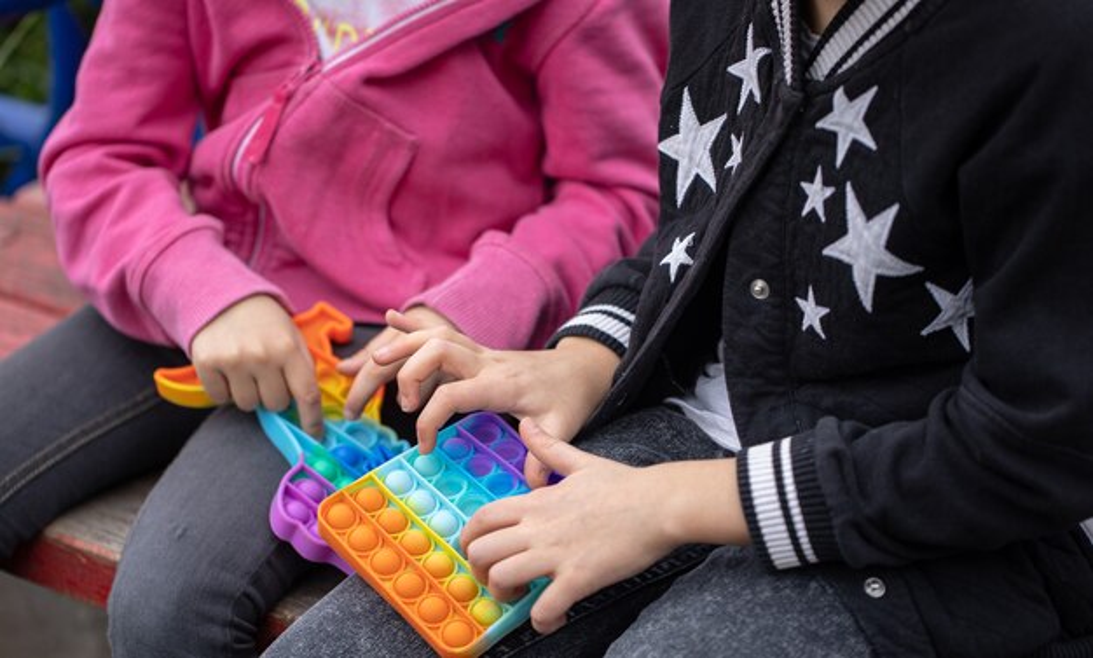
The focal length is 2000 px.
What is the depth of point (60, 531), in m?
1.337
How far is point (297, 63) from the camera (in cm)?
134.6
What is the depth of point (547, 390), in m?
1.179
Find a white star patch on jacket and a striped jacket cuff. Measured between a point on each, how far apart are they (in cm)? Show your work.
White star patch on jacket: pixel (868, 248), depth ≈ 103.1 cm
Striped jacket cuff: pixel (786, 503), depth ≈ 102.1 cm
Gap across the image ≈ 13.8 cm
Depth gap = 103.1 - 102.1 = 1.0 cm
Total distance = sqrt(gap across the image^2 + depth gap^2) = sqrt(13.8^2 + 1.0^2) = 13.8 cm
